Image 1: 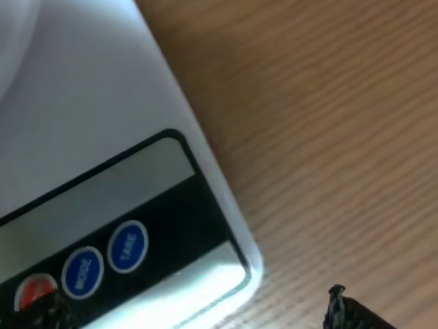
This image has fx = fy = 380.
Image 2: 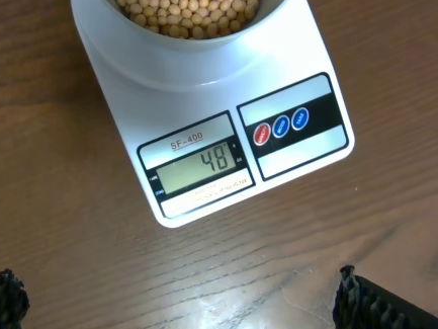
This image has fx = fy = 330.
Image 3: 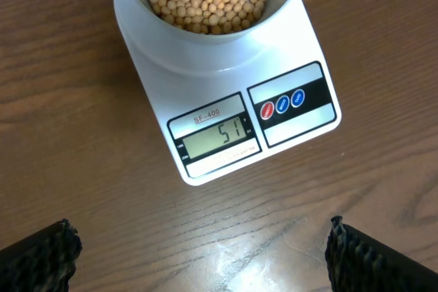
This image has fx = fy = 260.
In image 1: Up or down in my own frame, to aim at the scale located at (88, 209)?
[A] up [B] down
[A]
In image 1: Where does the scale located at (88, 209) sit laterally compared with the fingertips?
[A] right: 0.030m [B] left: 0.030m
[B]
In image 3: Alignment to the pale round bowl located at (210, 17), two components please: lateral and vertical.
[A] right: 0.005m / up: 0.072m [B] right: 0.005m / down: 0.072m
[A]
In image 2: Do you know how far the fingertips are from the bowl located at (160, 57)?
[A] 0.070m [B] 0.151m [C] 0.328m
[B]
